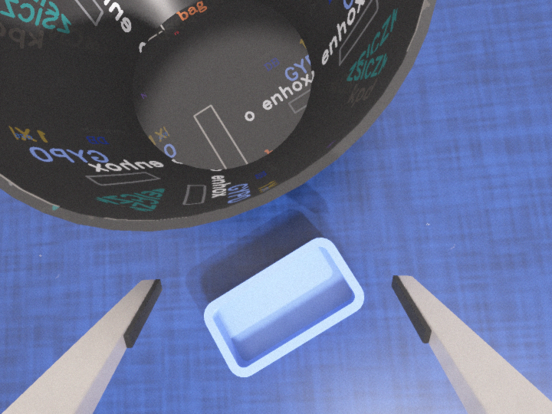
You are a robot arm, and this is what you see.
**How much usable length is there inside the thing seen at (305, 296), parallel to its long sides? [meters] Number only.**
0.063

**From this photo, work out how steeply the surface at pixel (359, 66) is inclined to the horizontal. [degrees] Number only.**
64

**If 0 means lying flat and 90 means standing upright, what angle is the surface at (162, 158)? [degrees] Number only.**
57

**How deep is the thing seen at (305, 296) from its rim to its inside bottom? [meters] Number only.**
0.009

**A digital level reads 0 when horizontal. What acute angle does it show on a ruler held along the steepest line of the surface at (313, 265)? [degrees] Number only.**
0

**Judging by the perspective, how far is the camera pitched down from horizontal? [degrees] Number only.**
81

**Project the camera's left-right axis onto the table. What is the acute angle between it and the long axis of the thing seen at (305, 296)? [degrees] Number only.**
31

